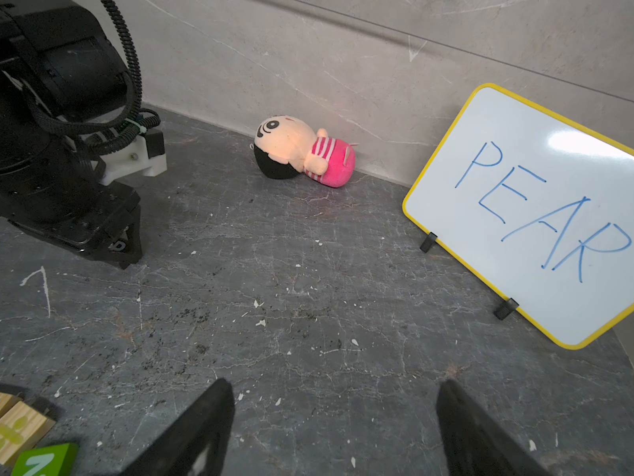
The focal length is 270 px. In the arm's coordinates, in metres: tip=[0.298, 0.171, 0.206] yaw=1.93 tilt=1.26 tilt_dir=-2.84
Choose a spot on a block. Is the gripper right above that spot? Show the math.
Block: at (25, 433)
Spot straight below the gripper: (298, 468)
Error right in the image ≈ -0.213 m
Error up in the image ≈ 0.011 m
Image right, in the arm's axes = (cos(yaw), sin(yaw)) = (cos(1.93), sin(1.93)) = (-0.352, 0.936)
Image up, in the arm's axes = (-sin(yaw), cos(yaw)) = (-0.936, -0.352)
Move = error right × image right + error up × image up = -0.213 × (-0.352, 0.936) + 0.011 × (-0.936, -0.352) = (0.065, -0.203) m
Goal = tip + move = (0.298, 0.171) + (0.065, -0.203) = (0.363, -0.032) m
Length of the move = √(0.065² + (-0.203)²) = 0.213 m
Lined up (within 0.02 m)? 0.213 ≥ 0.02, so no
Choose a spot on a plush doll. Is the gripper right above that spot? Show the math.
Plush doll: at (291, 151)
Spot straight below the gripper: (298, 468)
Error right in the image ≈ -0.060 m
Error up in the image ≈ 0.362 m
Image right, in the arm's axes = (cos(yaw), sin(yaw)) = (cos(1.93), sin(1.93)) = (-0.352, 0.936)
Image up, in the arm's axes = (-sin(yaw), cos(yaw)) = (-0.936, -0.352)
Move = error right × image right + error up × image up = -0.060 × (-0.352, 0.936) + 0.362 × (-0.936, -0.352) = (-0.318, -0.184) m
Goal = tip + move = (0.298, 0.171) + (-0.318, -0.184) = (-0.020, -0.013) m
Length of the move = √((-0.318)² + (-0.184)²) = 0.367 m
Lined up (within 0.02 m)? 0.367 ≥ 0.02, so no
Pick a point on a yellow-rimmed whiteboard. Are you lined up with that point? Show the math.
Yellow-rimmed whiteboard: at (577, 225)
Spot straight below the gripper: (298, 468)
Error right in the image ≈ 0.305 m
Error up in the image ≈ 0.211 m
Image right, in the arm's axes = (cos(yaw), sin(yaw)) = (cos(1.93), sin(1.93)) = (-0.352, 0.936)
Image up, in the arm's axes = (-sin(yaw), cos(yaw)) = (-0.936, -0.352)
Move = error right × image right + error up × image up = 0.305 × (-0.352, 0.936) + 0.211 × (-0.936, -0.352) = (-0.305, 0.211) m
Goal = tip + move = (0.298, 0.171) + (-0.305, 0.211) = (-0.007, 0.382) m
Length of the move = √((-0.305)² + 0.211²) = 0.371 m
Lined up (within 0.02 m)? 0.371 ≥ 0.02, so no
